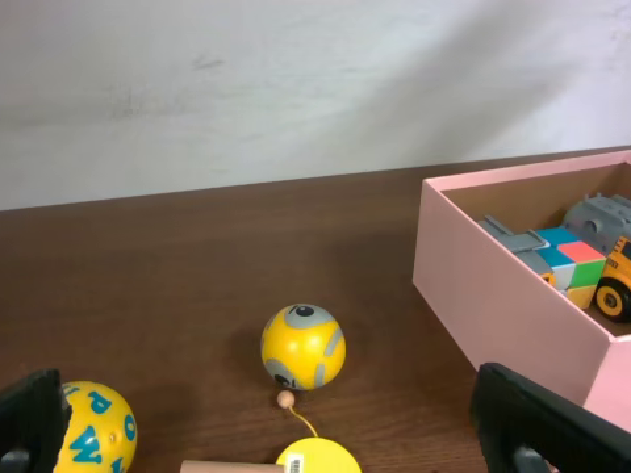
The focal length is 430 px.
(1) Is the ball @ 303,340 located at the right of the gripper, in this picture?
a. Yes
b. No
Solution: a. Yes
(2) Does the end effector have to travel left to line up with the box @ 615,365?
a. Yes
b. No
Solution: b. No
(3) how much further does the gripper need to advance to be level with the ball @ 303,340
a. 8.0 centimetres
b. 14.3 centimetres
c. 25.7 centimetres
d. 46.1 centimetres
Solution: b. 14.3 centimetres
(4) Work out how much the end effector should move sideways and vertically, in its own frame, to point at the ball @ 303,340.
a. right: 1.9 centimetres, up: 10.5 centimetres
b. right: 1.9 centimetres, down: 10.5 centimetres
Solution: b. right: 1.9 centimetres, down: 10.5 centimetres
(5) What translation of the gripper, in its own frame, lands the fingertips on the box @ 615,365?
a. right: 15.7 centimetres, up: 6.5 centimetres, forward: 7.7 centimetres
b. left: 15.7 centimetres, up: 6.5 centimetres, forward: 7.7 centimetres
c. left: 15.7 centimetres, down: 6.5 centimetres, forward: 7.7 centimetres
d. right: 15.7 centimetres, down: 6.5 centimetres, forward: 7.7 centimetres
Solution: d. right: 15.7 centimetres, down: 6.5 centimetres, forward: 7.7 centimetres
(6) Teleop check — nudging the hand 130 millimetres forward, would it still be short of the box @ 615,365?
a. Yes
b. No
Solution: b. No
